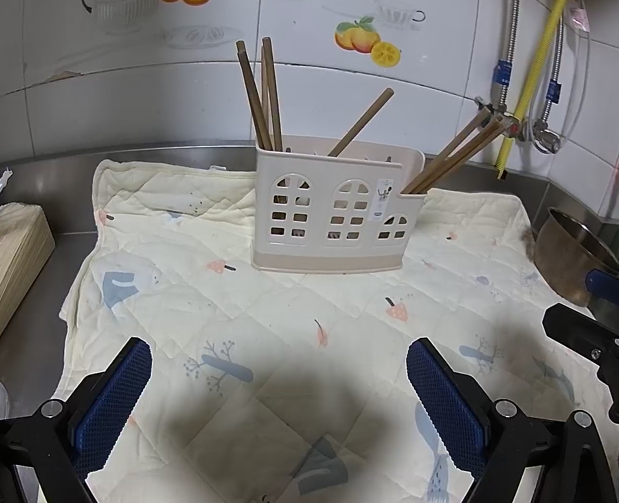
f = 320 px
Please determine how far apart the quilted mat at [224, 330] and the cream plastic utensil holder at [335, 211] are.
Around 6.4 inches

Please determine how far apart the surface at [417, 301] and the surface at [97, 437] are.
Around 13.6 inches

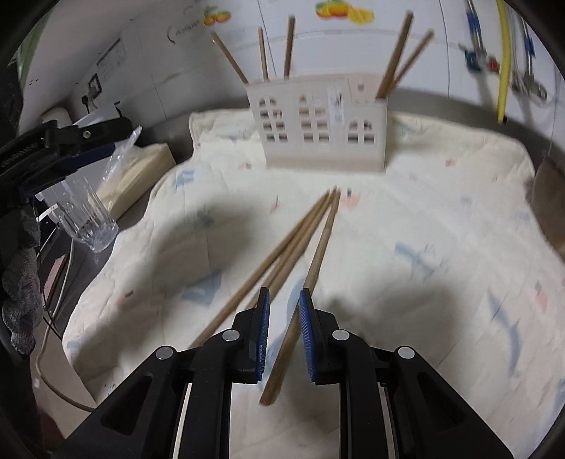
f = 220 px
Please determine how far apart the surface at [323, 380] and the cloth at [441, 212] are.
Around 9.4 inches

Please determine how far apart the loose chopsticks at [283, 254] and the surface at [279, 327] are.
Around 2.9 inches

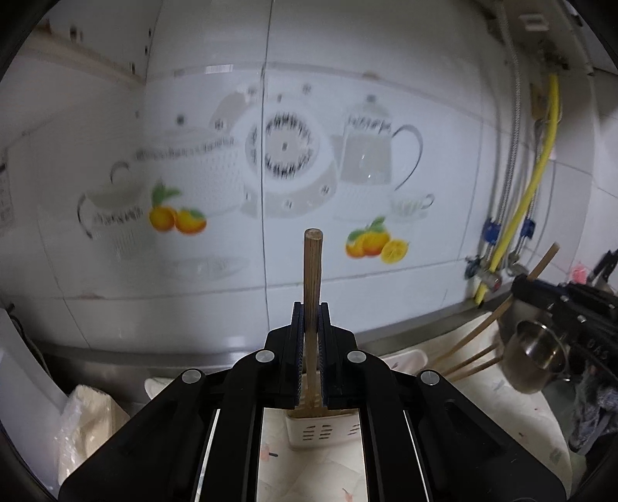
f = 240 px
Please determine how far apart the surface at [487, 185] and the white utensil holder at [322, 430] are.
Around 17.7 inches

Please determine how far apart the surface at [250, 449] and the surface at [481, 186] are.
Around 17.2 inches

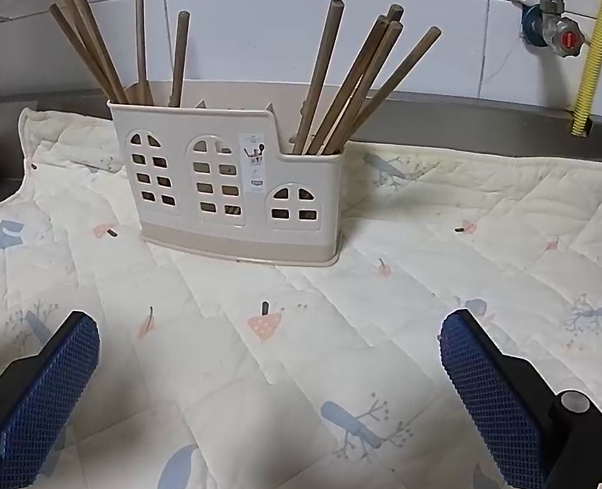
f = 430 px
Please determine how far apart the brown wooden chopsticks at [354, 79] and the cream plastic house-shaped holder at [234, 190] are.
Around 5.5 inches

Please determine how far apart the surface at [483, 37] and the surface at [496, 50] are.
Around 0.8 inches

